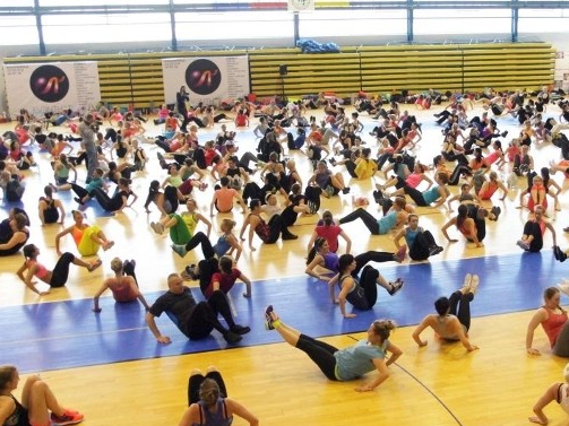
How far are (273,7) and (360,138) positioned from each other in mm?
16510

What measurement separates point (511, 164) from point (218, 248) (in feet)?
36.2

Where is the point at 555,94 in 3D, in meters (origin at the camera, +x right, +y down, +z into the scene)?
(14.43, -6.33, 39.41)

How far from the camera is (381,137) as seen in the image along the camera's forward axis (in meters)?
25.7

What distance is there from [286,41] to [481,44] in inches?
424

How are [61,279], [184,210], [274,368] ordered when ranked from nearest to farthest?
[274,368] → [61,279] → [184,210]

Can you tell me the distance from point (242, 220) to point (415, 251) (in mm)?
4993

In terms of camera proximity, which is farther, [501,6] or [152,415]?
[501,6]

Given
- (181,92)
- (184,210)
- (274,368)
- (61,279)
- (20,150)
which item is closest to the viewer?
(274,368)

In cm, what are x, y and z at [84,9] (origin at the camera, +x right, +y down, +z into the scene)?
(-975, -995, 3849)

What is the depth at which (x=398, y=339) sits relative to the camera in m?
10.4

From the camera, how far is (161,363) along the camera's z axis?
1015cm

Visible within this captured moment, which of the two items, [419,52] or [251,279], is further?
[419,52]

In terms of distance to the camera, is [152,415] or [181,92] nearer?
[152,415]

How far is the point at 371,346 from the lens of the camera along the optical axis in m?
9.11

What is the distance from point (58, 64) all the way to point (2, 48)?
11.6ft

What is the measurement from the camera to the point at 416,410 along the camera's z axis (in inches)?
332

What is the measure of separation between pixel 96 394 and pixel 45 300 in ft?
13.0

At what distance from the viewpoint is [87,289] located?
13.3 metres

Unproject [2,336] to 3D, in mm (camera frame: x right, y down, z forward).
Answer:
(-4118, 1819, 11414)

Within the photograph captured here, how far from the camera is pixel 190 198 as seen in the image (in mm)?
16578

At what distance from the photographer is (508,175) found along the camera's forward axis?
20591mm

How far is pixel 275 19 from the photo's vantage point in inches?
1609
